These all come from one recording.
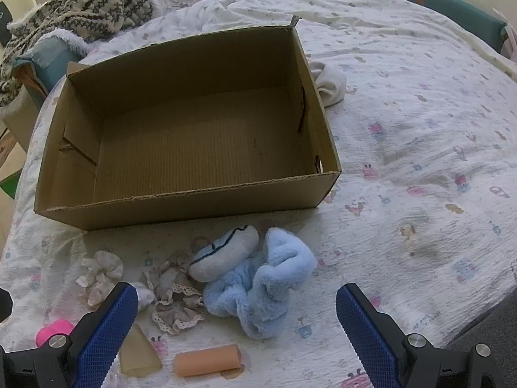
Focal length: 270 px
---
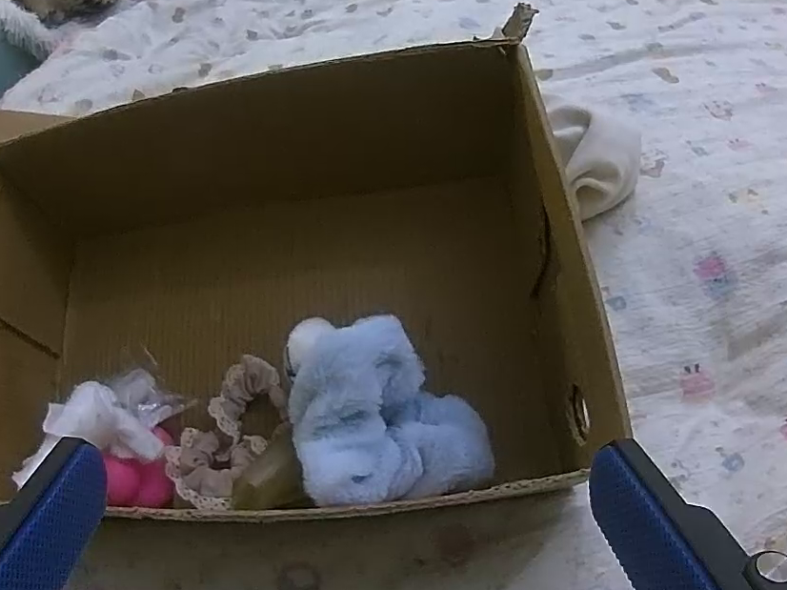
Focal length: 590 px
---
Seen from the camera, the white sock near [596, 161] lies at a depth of 0.32m.
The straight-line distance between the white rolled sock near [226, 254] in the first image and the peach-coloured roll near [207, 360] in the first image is 0.09m.
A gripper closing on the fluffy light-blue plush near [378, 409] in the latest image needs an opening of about 0.08m.
